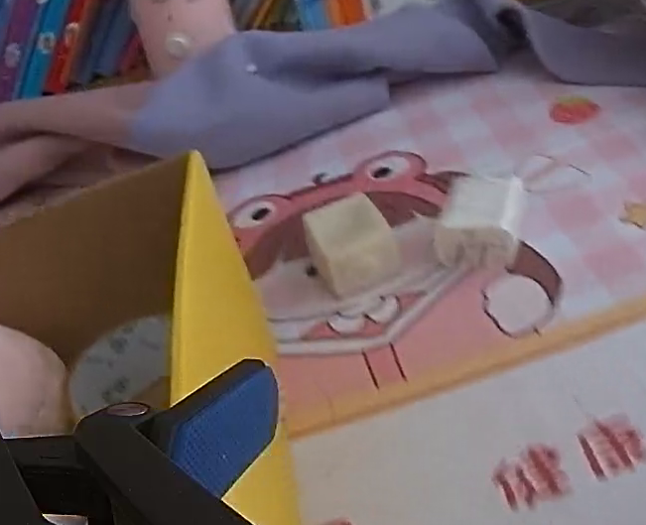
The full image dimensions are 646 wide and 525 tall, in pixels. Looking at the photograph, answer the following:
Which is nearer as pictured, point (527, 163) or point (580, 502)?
point (580, 502)

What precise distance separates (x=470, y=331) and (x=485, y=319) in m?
0.011

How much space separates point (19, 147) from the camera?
55.6 cm

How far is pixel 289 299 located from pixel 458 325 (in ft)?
0.337

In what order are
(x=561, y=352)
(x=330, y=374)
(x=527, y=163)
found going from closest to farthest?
(x=561, y=352), (x=330, y=374), (x=527, y=163)

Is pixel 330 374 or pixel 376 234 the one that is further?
pixel 376 234

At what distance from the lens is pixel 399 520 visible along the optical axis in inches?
11.27

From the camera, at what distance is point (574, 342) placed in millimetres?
331

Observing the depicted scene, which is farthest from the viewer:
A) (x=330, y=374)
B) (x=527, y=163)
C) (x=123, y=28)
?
(x=123, y=28)

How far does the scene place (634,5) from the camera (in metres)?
0.579

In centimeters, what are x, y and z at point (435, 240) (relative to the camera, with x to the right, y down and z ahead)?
(6.0, -1.2, 39.3)

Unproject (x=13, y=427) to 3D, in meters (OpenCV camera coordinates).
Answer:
(-0.146, 0.077, 0.316)

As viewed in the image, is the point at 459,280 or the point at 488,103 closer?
the point at 459,280

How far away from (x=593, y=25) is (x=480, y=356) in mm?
364

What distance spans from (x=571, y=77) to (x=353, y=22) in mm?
202

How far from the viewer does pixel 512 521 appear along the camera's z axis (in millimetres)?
270

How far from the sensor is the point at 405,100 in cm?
57.1

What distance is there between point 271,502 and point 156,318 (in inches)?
5.36

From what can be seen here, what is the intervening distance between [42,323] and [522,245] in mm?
261

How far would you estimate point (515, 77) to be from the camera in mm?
559

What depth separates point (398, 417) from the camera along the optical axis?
33.0 centimetres

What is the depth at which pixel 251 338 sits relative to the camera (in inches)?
12.81

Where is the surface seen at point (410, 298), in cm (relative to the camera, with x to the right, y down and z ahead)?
(4.6, 1.9, 39.0)
